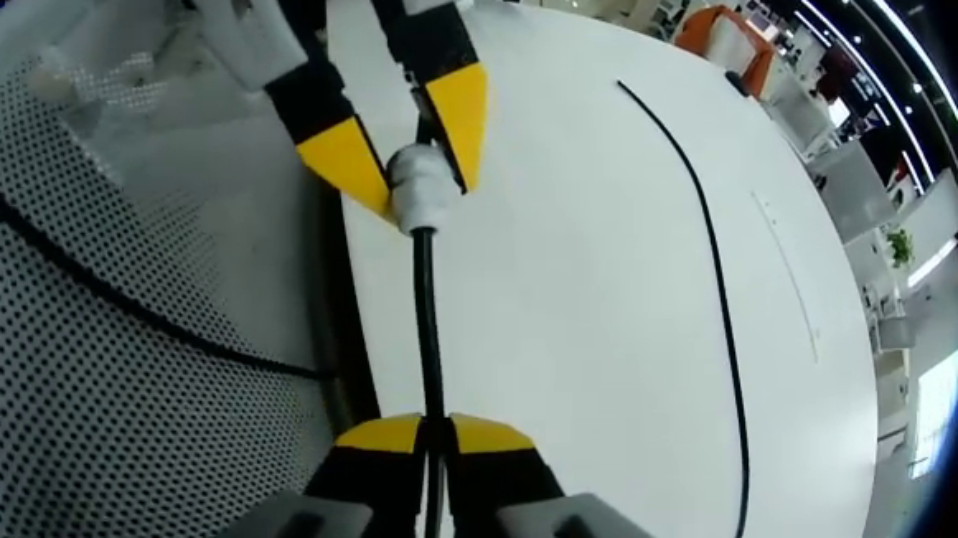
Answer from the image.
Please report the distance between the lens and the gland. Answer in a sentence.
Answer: I'd estimate 10.5 cm.
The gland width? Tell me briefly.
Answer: The gland: about 2.0 cm.
